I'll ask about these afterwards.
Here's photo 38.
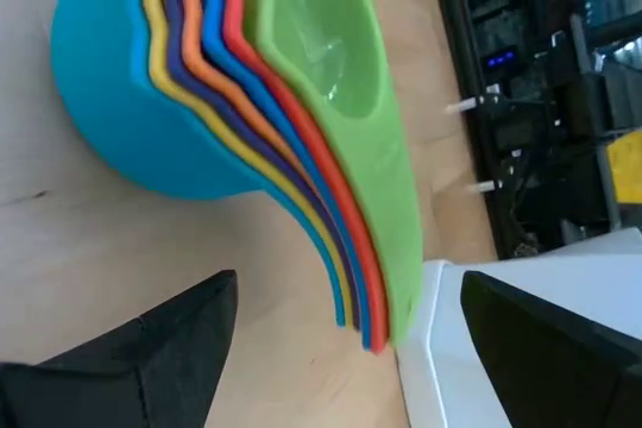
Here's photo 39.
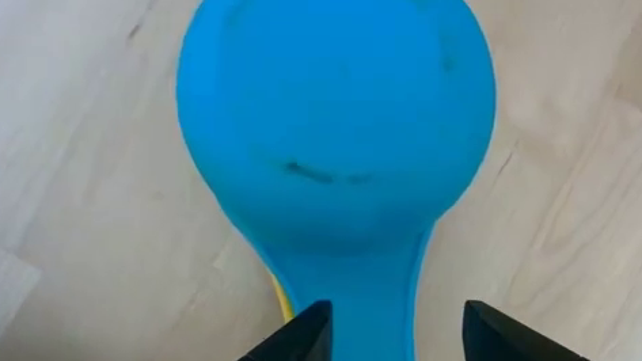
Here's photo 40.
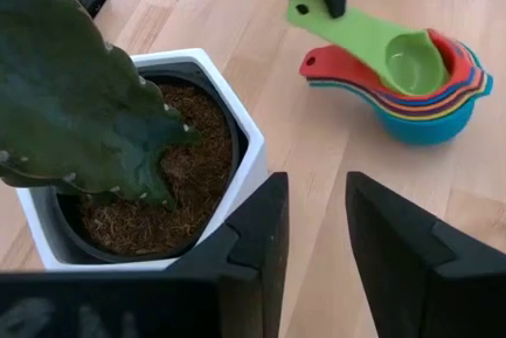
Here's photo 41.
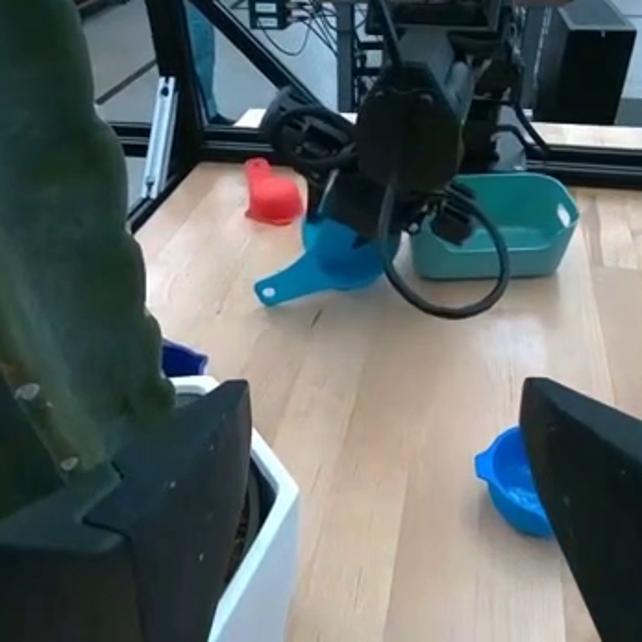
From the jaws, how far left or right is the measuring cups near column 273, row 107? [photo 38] left: 19 millimetres
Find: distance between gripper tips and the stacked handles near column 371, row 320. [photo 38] 21 millimetres
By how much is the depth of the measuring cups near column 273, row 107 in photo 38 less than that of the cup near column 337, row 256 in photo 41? 428 millimetres
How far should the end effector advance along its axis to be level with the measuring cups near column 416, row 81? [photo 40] 182 millimetres
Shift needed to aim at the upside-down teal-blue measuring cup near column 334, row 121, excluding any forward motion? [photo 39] left: 15 millimetres; up: 47 millimetres
